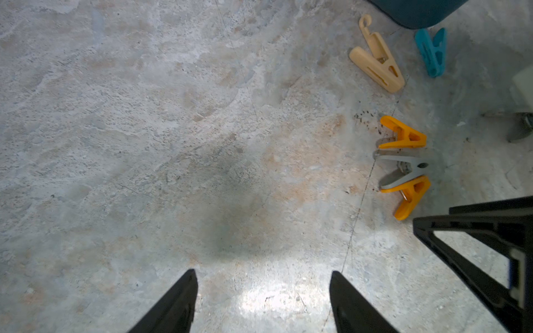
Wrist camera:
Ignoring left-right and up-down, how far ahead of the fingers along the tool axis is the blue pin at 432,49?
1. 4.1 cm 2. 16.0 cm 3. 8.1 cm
2

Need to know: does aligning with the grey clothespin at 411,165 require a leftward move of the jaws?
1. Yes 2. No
2

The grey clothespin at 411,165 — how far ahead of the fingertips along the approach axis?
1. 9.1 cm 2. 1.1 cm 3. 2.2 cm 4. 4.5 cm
1

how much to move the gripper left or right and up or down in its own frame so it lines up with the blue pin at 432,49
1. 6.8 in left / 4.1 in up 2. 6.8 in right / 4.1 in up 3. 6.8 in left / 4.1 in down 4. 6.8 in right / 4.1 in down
2

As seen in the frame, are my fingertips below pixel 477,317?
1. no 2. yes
1

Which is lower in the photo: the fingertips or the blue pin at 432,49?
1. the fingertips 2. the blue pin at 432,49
1

